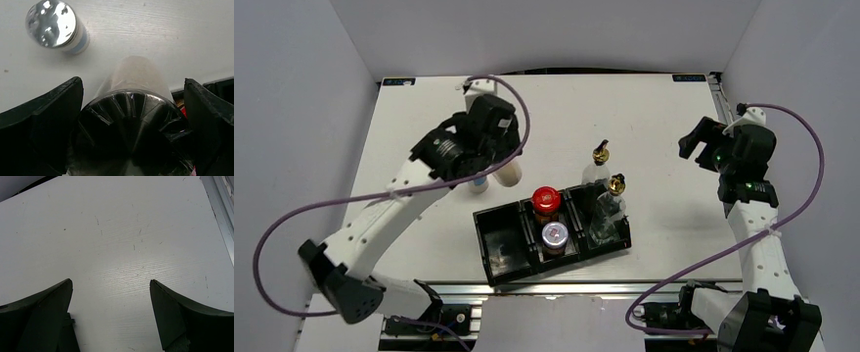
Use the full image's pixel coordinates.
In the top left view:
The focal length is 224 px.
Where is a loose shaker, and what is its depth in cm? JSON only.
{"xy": [54, 27], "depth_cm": 25.9}
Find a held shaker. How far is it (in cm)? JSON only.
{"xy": [132, 135], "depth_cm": 10.5}
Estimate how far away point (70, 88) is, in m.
0.125
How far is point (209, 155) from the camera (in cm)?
9.8
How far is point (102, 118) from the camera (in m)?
0.106
